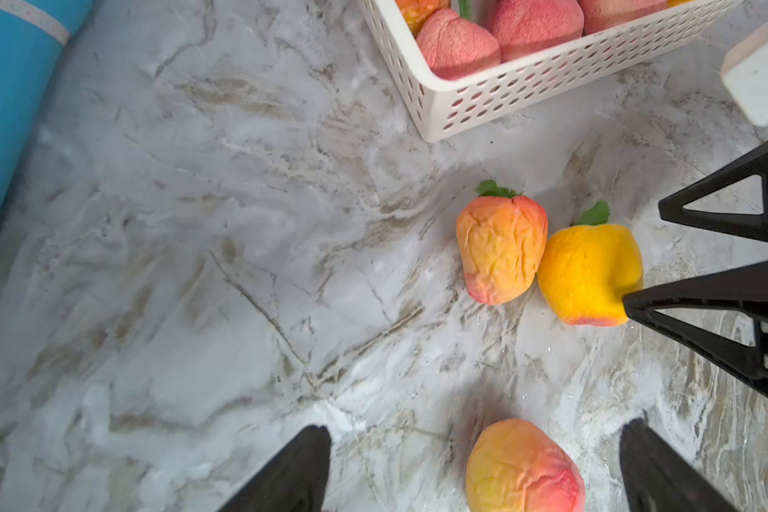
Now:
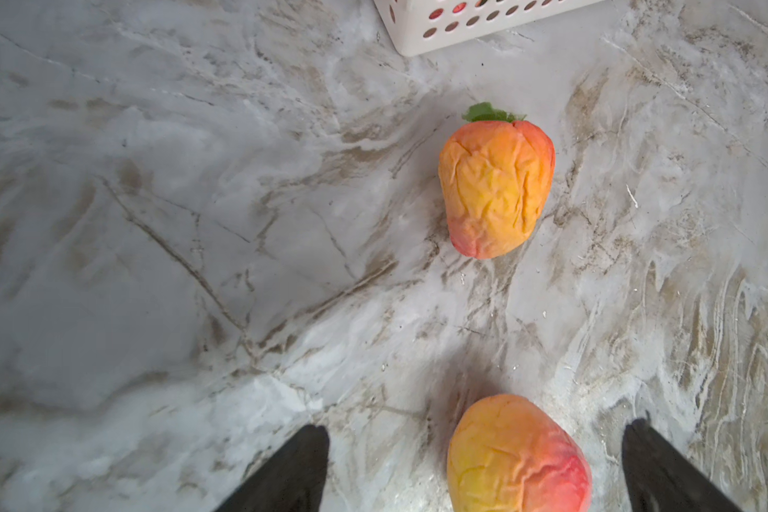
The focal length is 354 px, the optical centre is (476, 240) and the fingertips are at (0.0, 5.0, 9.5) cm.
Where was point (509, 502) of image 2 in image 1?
[514, 505]
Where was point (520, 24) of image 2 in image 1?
[523, 107]
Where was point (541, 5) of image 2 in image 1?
[538, 94]
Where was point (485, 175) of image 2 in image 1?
[491, 241]
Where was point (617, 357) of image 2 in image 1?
[617, 388]
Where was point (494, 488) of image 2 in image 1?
[502, 494]
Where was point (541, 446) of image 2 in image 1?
[539, 460]
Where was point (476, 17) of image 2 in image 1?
[485, 110]
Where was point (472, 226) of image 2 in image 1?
[482, 280]
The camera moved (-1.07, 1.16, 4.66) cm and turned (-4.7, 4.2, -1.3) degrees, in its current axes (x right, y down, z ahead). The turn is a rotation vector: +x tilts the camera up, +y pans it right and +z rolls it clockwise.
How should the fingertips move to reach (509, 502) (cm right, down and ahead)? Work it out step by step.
In image 1: (514, 505)
Lens distortion: small, but non-square pixels can throw off triangulation
Depth ≈ 14.6 cm
Right of the camera ≈ 1.4 cm
Down from the camera ≈ 10.1 cm
From the fingertips = (right, down, depth) - fingertips = (1.4, 10.1, 14.6) - (0.0, 5.0, 9.5) = (1.4, 5.1, 5.1) cm
Between the fingers? no
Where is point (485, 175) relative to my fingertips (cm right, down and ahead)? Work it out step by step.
In image 1: (491, 241)
Lens distortion: small, but non-square pixels can throw off triangulation
Depth ≈ 16.5 cm
Right of the camera ≈ 0.5 cm
Down from the camera ≈ -2.8 cm
From the fingertips = (right, down, depth) - fingertips = (0.5, -2.8, 16.5) - (0.0, 5.0, 9.5) = (0.5, -7.8, 7.0) cm
Between the fingers? no
